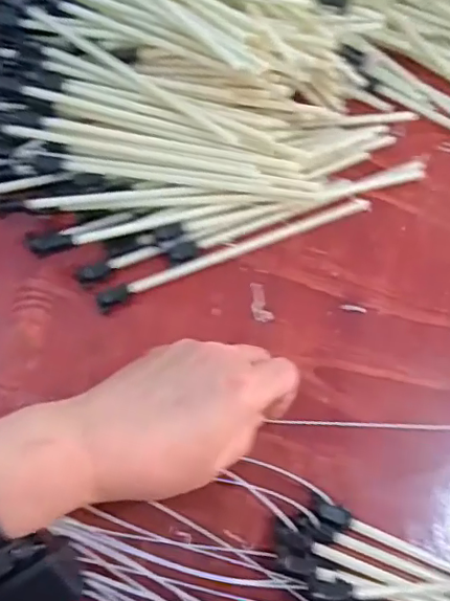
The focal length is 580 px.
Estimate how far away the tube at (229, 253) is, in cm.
40.0
